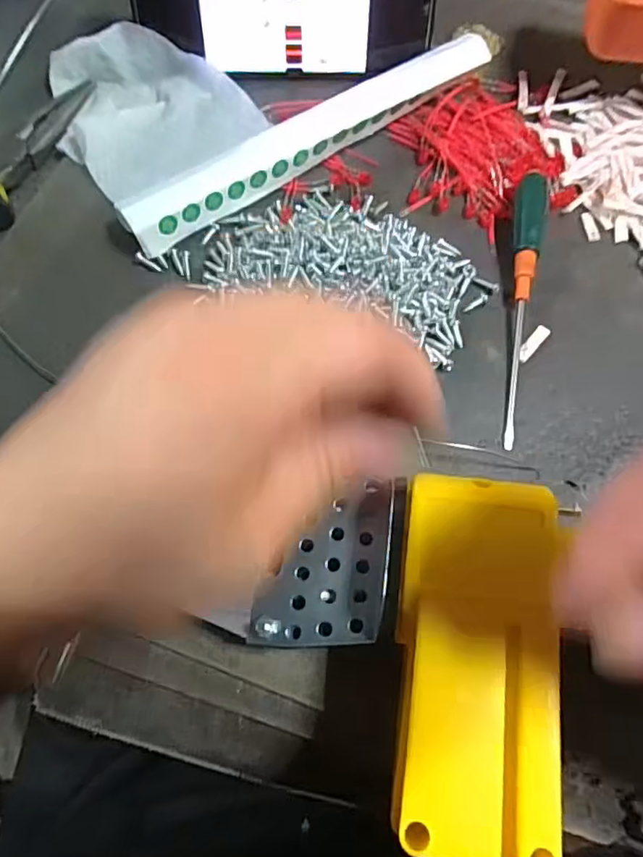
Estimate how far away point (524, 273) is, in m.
0.27
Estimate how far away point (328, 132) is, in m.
0.29
